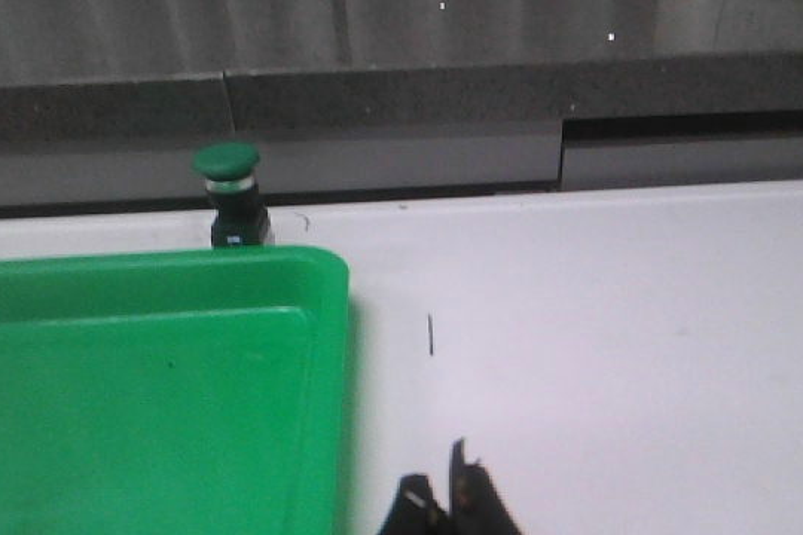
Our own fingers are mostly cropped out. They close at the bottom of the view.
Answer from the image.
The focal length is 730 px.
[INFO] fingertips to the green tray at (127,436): 10 in.
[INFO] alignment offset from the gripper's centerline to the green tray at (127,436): Left: 6 in, then down: 4 in.
